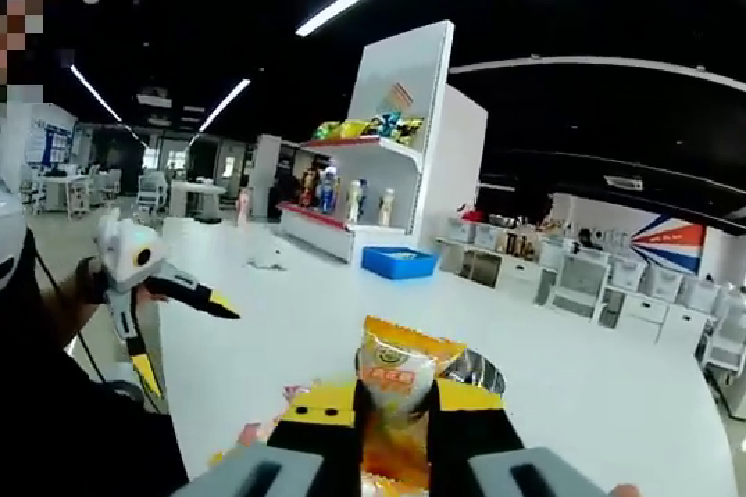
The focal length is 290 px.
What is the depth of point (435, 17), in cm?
219.2
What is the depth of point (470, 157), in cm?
352.6
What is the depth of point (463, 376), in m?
0.371
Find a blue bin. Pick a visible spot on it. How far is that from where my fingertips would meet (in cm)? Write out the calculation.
Where the fingertips would meet: at (415, 357), depth: about 12.8 cm
Blue bin: at (388, 261), depth: about 109.7 cm
Ahead = object depth - fingertip depth = 109.7 - 12.8 = 96.9 cm
Right of the fingertips: about -2.2 cm
Down from the fingertips: about 3.2 cm
Distance = sqrt(ahead^2 + right^2 + down^2) = sqrt(96.9^2 + (-2.2)^2 + 3.2^2) = 97.0 cm
